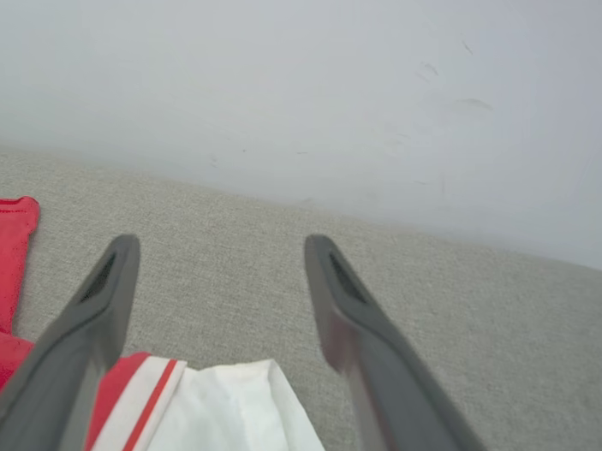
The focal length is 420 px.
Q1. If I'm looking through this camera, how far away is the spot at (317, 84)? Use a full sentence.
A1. The distance between the lens and the spot at (317, 84) is 46.8 cm.

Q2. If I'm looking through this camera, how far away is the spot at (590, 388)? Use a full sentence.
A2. The distance between the lens and the spot at (590, 388) is 27.2 cm.

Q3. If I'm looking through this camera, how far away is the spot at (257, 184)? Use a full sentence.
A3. The distance between the lens and the spot at (257, 184) is 55.0 cm.

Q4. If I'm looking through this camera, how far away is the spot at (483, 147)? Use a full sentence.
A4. The distance between the lens and the spot at (483, 147) is 48.7 cm.

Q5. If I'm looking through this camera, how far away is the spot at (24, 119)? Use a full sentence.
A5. The distance between the lens and the spot at (24, 119) is 53.6 cm.

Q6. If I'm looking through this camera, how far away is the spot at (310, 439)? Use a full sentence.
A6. The distance between the lens and the spot at (310, 439) is 19.9 cm.

